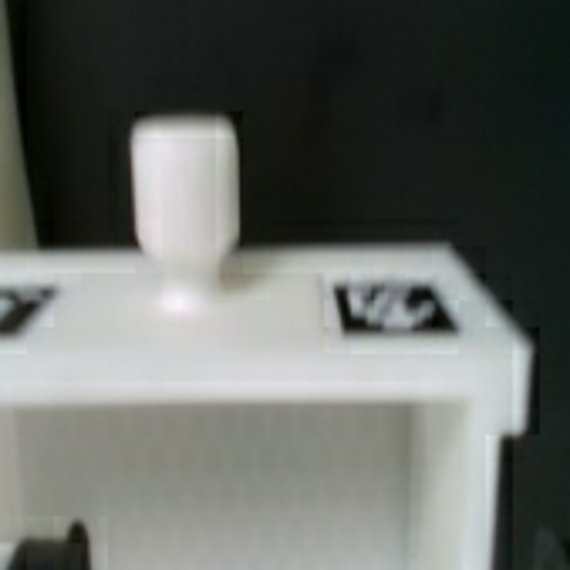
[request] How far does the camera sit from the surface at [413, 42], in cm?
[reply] Its depth is about 16.7 cm.
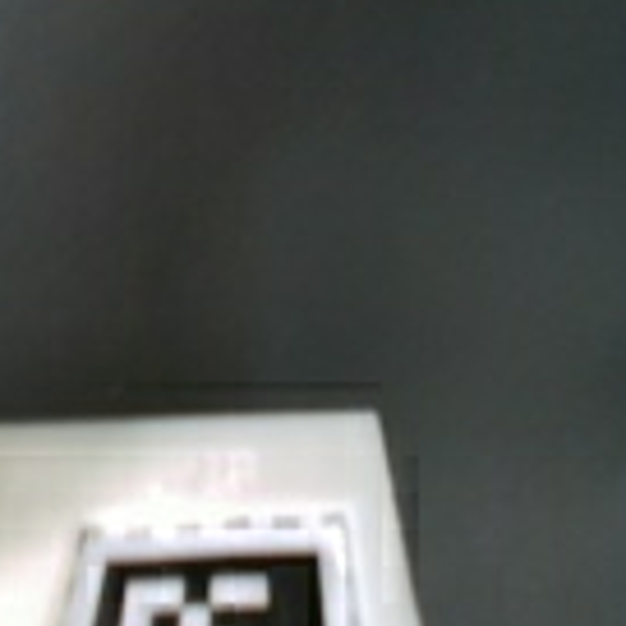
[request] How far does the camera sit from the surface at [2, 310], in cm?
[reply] Its depth is about 12.5 cm.
